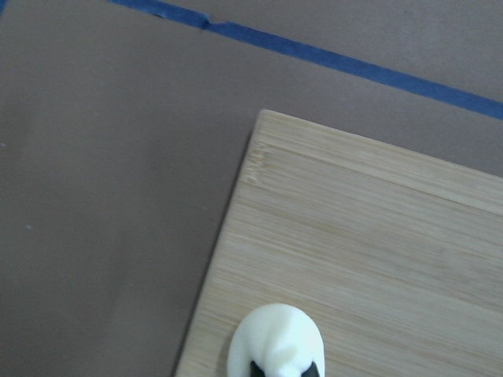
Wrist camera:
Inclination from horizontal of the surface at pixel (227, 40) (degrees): 0 degrees
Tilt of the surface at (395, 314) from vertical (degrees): 89 degrees
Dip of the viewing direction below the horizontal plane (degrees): 81 degrees
